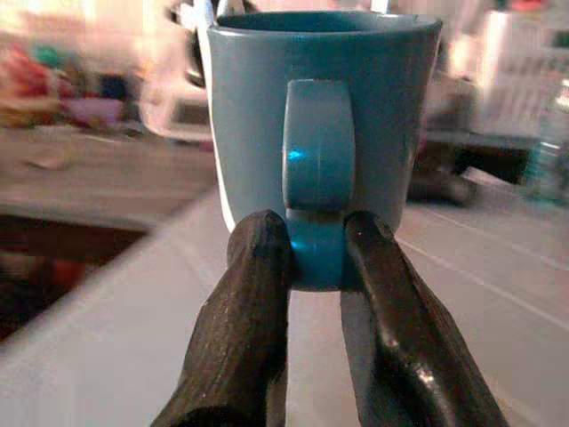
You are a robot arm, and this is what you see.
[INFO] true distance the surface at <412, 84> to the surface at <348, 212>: 40 mm
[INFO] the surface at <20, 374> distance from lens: 210 mm
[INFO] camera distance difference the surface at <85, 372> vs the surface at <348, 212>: 105 mm
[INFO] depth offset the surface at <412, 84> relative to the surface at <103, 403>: -89 mm
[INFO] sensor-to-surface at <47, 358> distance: 221 mm
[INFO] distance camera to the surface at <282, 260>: 75 mm
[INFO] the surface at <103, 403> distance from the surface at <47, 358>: 59 mm
